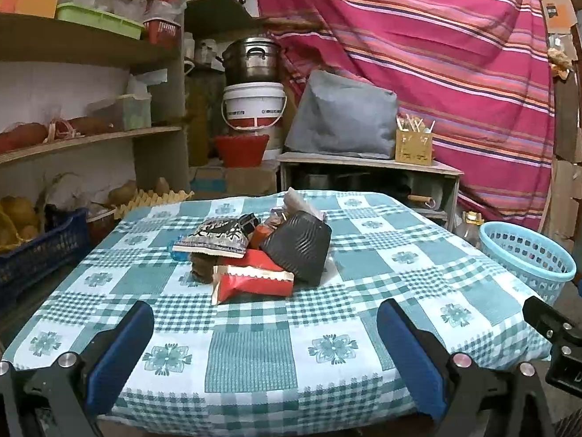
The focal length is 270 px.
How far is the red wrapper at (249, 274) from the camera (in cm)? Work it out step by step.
True span ≈ 8.8 cm
Endpoints: (213, 279), (285, 270)
Span in pixels = √((285 − 213)² + (279 − 270)²) = 73 px
Distance = focal length × true span / span in pixels = 270 × 8.8 / 73 = 32.5 cm
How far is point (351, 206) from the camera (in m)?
0.660
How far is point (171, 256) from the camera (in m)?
0.434
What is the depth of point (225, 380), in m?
0.211
